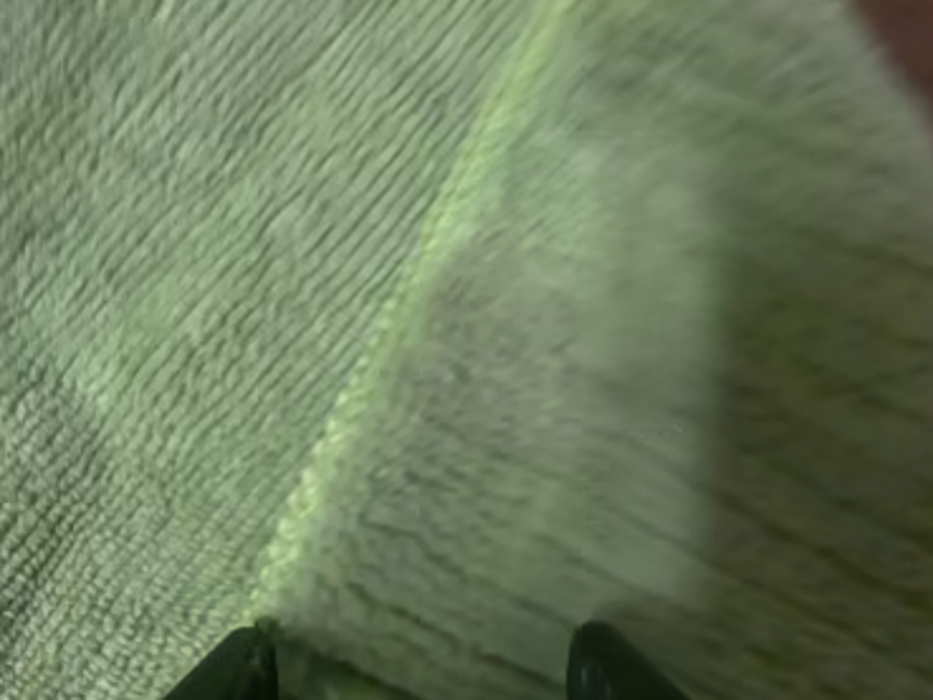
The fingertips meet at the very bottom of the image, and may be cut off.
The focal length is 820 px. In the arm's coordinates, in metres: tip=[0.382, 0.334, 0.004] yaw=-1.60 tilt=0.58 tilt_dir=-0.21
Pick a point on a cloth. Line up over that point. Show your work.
Cloth: at (360, 289)
Where the gripper would land: (403, 674)
Error right in the picture ≈ -0.006 m
Error up in the picture ≈ 0.050 m
Picture right, in the arm's axes = (cos(yaw), sin(yaw)) = (cos(-1.60), sin(-1.60)) = (-0.029, -1.000)
Picture up, in the arm's axes = (-sin(yaw), cos(yaw)) = (1.000, -0.029)
Move = error right × picture right + error up × picture up = -0.006 × (-0.029, -1.000) + 0.050 × (1.000, -0.029) = (0.050, 0.005) m
Target = tip + move = (0.382, 0.334) + (0.050, 0.005) = (0.432, 0.339) m
Length of the move = √(0.050² + 0.005²) = 0.050 m
Lined up before the move (within 0.02 m)? 0.050 ≥ 0.02, so no
